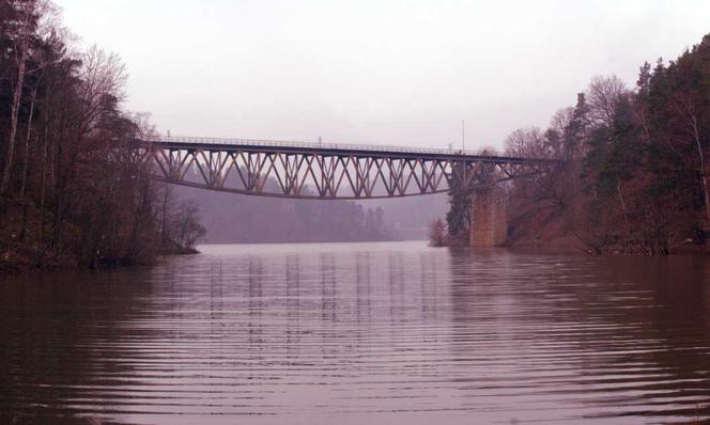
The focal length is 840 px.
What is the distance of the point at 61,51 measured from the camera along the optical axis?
4834 centimetres

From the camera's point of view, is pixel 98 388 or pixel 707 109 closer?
pixel 98 388

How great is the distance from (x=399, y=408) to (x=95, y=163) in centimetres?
4225

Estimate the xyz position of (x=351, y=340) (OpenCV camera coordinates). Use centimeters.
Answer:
(-7, 230, 1506)

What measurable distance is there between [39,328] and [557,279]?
878 inches

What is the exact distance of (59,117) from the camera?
46.0 metres

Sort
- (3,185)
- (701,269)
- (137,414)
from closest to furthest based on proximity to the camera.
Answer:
(137,414) < (701,269) < (3,185)

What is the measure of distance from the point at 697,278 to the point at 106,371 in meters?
24.8

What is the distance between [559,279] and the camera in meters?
33.7

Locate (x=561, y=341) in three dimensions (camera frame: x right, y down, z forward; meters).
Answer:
(3.53, 2.20, 14.29)

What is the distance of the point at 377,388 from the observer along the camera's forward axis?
10.5 metres

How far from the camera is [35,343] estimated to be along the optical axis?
47.5 feet

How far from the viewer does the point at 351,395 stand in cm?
1006

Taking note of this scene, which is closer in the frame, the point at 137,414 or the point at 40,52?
the point at 137,414

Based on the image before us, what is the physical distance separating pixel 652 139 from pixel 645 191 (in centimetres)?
381

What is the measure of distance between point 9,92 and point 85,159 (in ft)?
18.3

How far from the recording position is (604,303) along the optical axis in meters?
21.5

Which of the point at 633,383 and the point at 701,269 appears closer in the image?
the point at 633,383

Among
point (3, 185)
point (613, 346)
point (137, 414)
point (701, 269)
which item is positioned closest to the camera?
point (137, 414)

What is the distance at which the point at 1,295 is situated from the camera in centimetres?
2656

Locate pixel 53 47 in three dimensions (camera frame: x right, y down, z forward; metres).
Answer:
(-16.97, -9.31, 47.16)

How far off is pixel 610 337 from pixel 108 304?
1401 centimetres

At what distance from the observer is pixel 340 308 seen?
2184 cm
